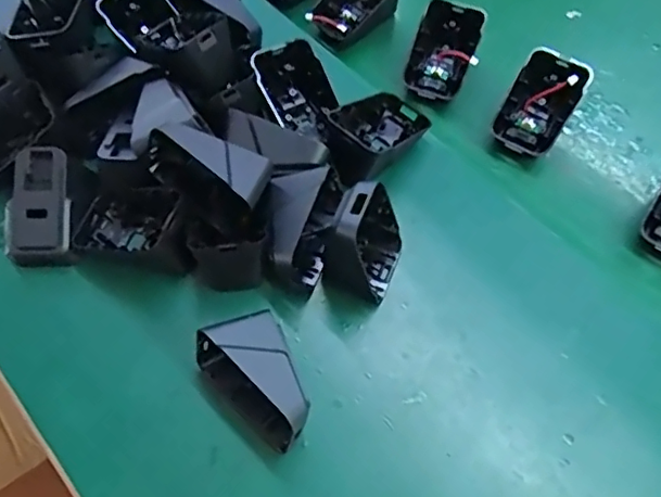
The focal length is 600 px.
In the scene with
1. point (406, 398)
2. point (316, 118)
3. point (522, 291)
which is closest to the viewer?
point (406, 398)

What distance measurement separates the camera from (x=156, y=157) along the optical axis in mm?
341

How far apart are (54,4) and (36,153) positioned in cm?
13.8

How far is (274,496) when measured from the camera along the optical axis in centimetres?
30.1

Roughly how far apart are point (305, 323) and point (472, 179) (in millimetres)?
155

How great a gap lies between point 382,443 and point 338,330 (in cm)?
6.6

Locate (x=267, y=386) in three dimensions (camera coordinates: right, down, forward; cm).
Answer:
(-3.0, 6.6, 28.9)

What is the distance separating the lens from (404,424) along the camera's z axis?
1.034 ft

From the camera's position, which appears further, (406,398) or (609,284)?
(609,284)

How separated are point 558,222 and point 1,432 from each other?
57.6cm

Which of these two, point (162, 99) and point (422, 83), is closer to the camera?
point (162, 99)

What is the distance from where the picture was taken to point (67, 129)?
362mm

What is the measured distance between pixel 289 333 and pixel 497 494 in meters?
0.14

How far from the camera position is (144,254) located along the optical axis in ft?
1.08

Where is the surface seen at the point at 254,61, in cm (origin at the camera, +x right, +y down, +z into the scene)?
(-4.8, -11.8, 37.9)

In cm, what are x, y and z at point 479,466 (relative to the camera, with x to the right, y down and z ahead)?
(7.5, 11.0, 30.4)

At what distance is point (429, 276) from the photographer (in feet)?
1.16

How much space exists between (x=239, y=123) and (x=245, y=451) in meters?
0.18

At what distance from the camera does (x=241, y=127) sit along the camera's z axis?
1.165ft

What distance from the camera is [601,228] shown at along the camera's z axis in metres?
0.39

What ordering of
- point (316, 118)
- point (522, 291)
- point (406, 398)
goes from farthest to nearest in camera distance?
point (316, 118)
point (522, 291)
point (406, 398)

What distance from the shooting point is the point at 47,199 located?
348 mm

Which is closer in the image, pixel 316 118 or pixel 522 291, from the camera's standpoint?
pixel 522 291
